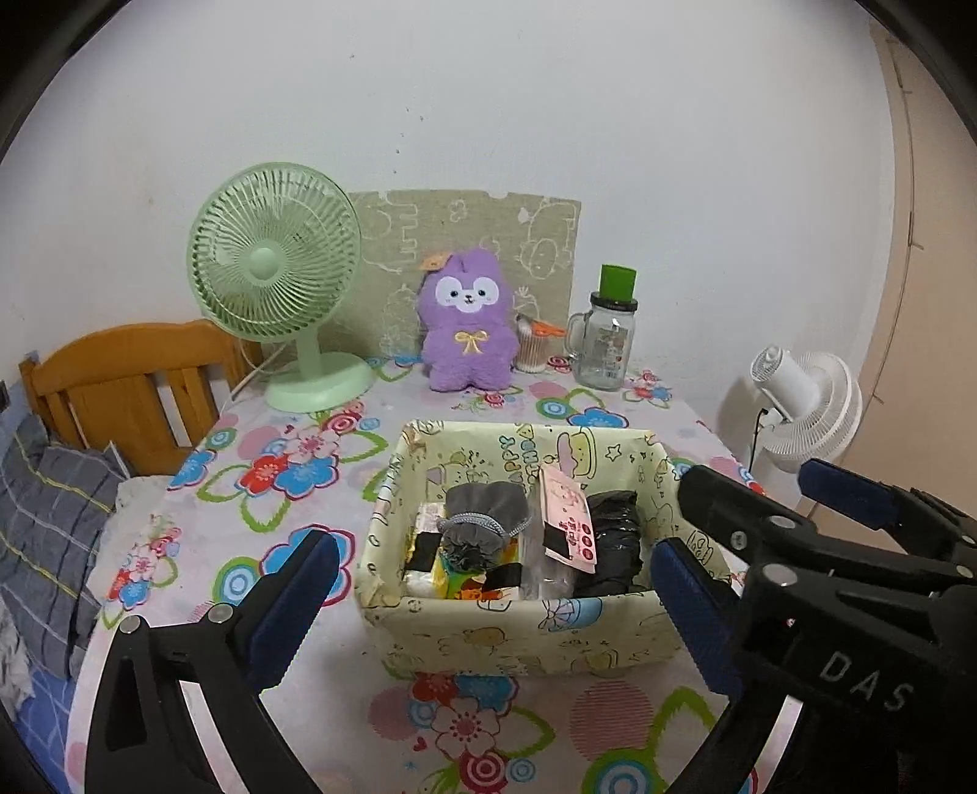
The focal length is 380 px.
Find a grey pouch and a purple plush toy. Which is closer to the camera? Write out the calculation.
Grey pouch: pixel (486, 513), depth ≈ 22.6 cm
Purple plush toy: pixel (463, 302), depth ≈ 51.3 cm
Comparison: 22.6 < 51.3
Closer to the camera: grey pouch
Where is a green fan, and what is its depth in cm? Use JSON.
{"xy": [273, 254], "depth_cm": 31.9}
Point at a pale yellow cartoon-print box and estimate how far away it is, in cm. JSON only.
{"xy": [419, 635], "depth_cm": 16.0}
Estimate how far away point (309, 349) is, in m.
0.491
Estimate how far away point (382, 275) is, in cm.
56.8
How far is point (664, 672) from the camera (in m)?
0.204
